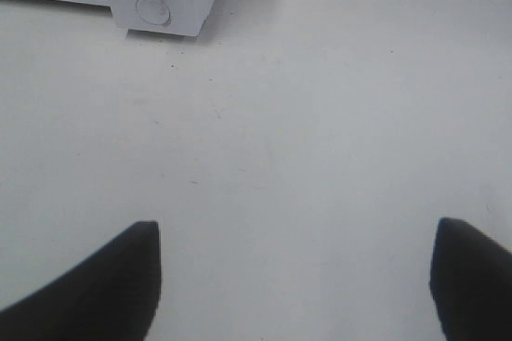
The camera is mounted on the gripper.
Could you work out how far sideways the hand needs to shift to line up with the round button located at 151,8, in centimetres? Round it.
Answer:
left 14 centimetres
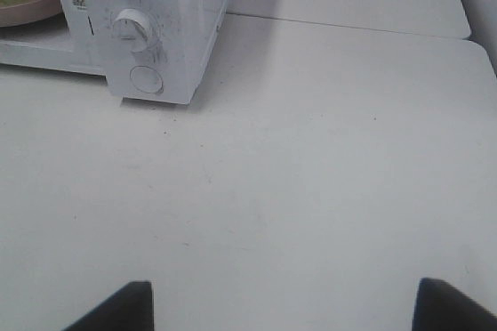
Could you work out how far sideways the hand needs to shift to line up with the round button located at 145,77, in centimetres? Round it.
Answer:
left 14 centimetres
